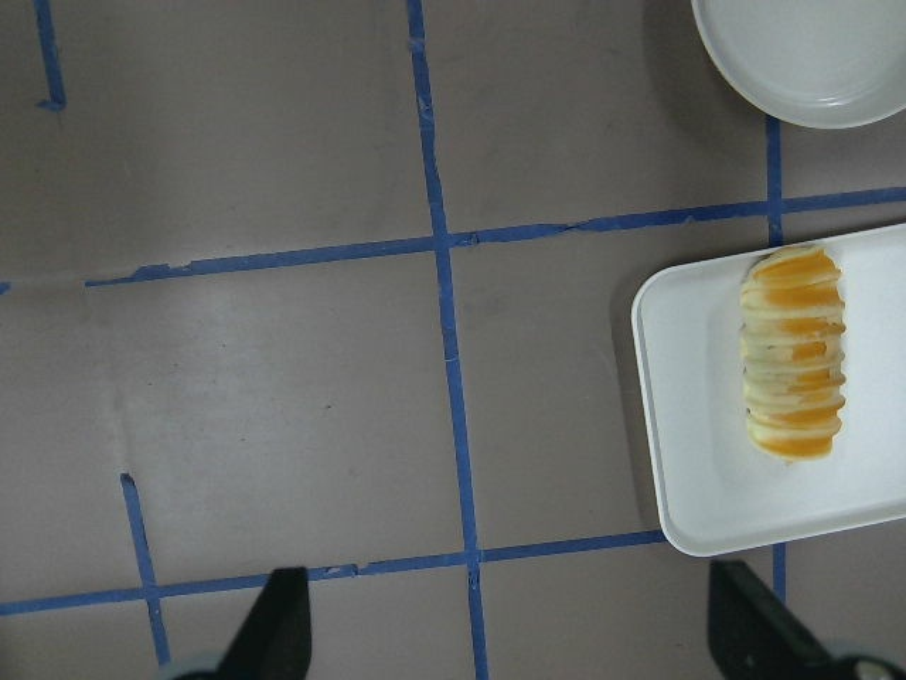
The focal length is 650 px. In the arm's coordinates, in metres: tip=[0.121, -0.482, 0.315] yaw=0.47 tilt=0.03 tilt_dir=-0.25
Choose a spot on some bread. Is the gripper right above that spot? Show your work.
Bread: pixel (790, 301)
Where the gripper would land: (465, 371)
Offset right in the image: about 0.218 m
Offset up in the image: about 0.049 m
Image right, in the arm's axes = (cos(yaw), sin(yaw)) = (cos(0.47), sin(0.47)) = (0.892, 0.453)
Image up, in the arm's axes = (-sin(yaw), cos(yaw)) = (-0.453, 0.892)
Move = offset right * image right + offset up * image up = 0.218 * (0.892, 0.453) + 0.049 * (-0.453, 0.892) = (0.172, 0.142) m
Target = tip + move = (0.121, -0.482) + (0.172, 0.142) = (0.293, -0.340) m
Length of the move = sqrt(0.172^2 + 0.142^2) = 0.223 m
Lined up (within 0.02 m)? 0.223 >= 0.02, so no
